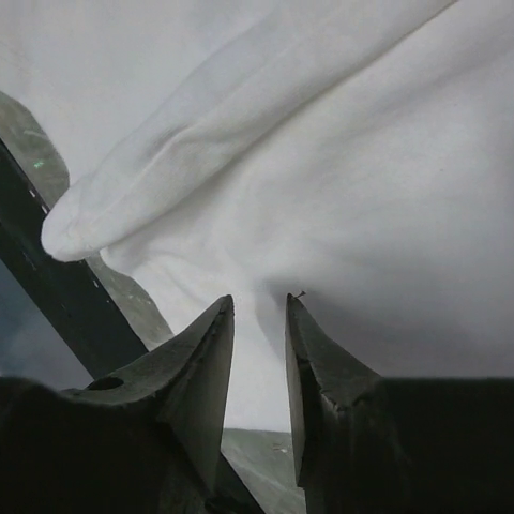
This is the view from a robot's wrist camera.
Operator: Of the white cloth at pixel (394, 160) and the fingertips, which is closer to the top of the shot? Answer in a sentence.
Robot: The white cloth at pixel (394, 160) is closer to the top edge than the fingertips.
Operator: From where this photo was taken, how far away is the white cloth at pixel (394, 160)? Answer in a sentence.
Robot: The range from the camera to the white cloth is 4.3 inches.
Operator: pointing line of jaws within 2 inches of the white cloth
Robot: No
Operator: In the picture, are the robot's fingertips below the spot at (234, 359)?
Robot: No.
